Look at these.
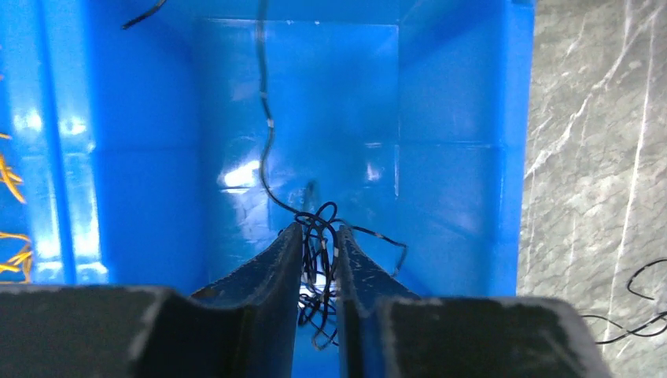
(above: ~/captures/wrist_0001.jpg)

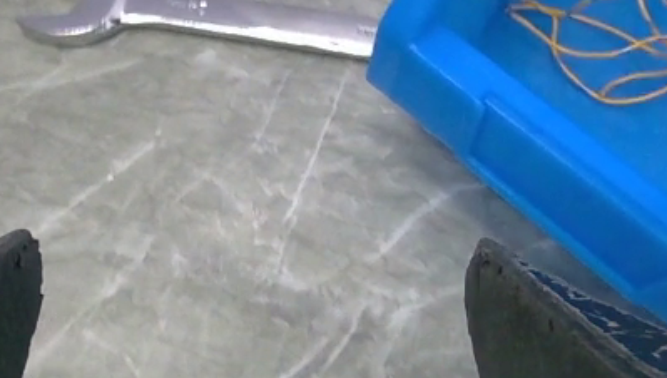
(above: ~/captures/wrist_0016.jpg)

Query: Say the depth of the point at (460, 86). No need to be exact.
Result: Roughly 22 centimeters
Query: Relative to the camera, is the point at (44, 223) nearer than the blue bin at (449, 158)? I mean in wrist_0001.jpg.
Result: Yes
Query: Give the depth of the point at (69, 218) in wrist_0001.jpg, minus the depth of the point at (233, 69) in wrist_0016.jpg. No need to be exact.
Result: -19 centimeters
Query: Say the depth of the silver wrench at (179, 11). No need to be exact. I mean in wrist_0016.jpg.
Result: Roughly 29 centimeters
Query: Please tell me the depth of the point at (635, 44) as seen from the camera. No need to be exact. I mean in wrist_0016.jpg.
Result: Roughly 29 centimeters
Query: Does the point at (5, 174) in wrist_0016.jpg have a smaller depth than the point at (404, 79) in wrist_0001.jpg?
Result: No
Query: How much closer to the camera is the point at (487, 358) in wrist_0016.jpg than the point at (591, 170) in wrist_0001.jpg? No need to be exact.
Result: 11 centimeters
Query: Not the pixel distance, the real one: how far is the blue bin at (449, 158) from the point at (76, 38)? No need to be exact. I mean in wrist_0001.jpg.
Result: Roughly 14 centimeters
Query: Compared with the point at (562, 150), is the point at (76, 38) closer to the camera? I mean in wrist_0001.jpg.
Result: Yes
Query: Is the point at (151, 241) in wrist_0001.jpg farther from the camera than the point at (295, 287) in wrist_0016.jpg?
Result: No
